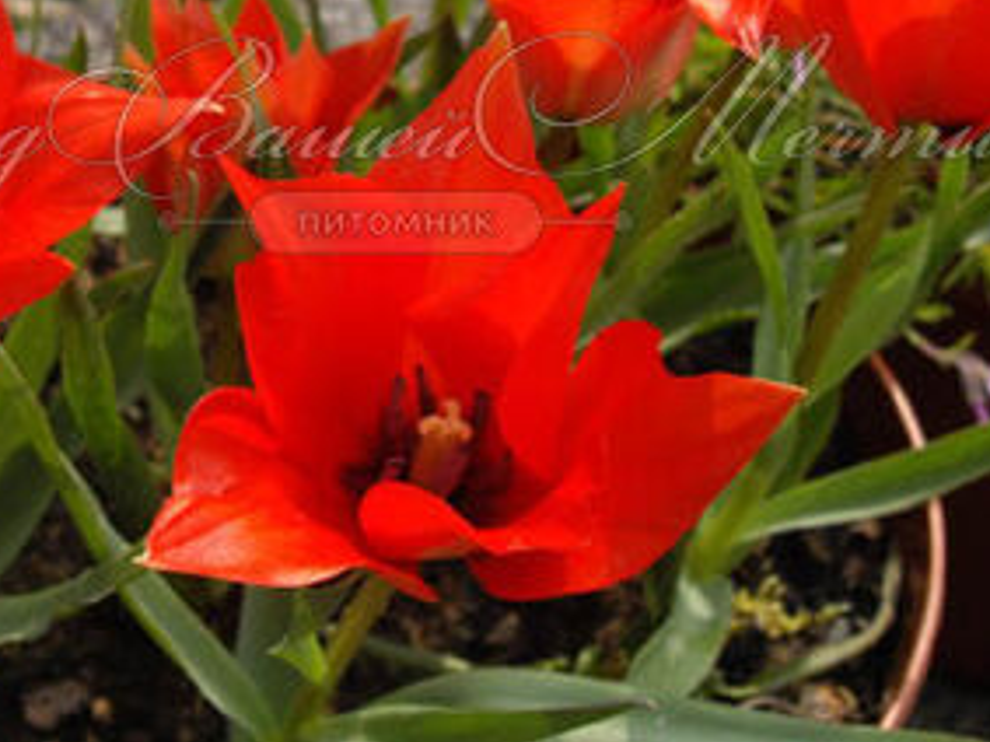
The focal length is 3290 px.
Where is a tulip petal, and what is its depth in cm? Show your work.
Location: (634, 463)
Endpoints: (508, 596), (718, 376)
Apparent size = sqrt((718 - 508)^2 + (596 - 376)^2) = 304 px
Physical size: about 3.4 cm
Distance from the camera = focal length * physical size / apparent size = 3290 * 3.4 / 304 = 36.8 cm
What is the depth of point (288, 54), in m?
0.44
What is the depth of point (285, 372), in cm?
37.6
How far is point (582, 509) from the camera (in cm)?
36.9
